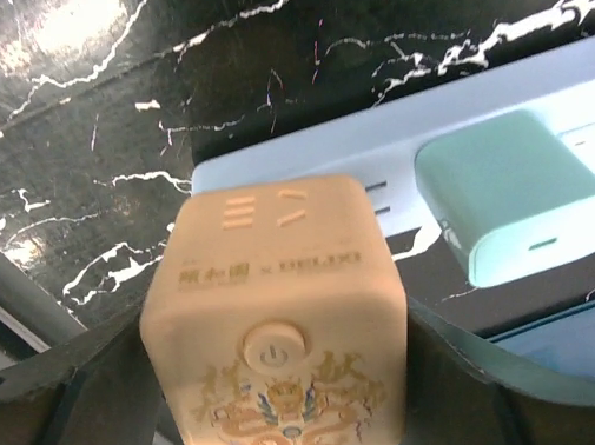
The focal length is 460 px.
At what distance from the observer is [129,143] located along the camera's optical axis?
171 millimetres

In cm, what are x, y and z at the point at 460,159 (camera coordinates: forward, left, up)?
(14.6, -5.1, 2.0)

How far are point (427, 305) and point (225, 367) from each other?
173mm

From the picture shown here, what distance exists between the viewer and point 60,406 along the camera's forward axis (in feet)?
0.234

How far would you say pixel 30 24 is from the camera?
0.142 metres

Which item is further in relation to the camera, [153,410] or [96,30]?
[96,30]

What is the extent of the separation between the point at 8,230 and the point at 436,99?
17.4cm

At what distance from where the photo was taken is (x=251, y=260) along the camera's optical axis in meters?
0.108

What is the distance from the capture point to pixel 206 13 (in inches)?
5.85

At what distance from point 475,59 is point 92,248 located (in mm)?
172

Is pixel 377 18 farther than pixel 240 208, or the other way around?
pixel 377 18

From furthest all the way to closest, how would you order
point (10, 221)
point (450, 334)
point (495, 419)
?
point (10, 221) → point (450, 334) → point (495, 419)

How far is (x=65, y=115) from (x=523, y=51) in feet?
0.550

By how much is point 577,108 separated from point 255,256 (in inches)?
4.87

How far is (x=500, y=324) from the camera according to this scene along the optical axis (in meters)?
0.271

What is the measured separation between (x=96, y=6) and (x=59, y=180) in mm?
68

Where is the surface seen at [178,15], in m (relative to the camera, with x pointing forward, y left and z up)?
(0.148, 0.038, 0.066)

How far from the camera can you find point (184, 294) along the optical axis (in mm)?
100

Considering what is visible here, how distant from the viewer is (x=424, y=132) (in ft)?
0.505

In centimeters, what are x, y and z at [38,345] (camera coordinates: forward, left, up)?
(24.2, 14.1, -6.7)

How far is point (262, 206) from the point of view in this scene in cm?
13.0

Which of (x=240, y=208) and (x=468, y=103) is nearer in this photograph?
(x=240, y=208)

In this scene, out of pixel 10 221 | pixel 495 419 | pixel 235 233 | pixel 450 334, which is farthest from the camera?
pixel 10 221
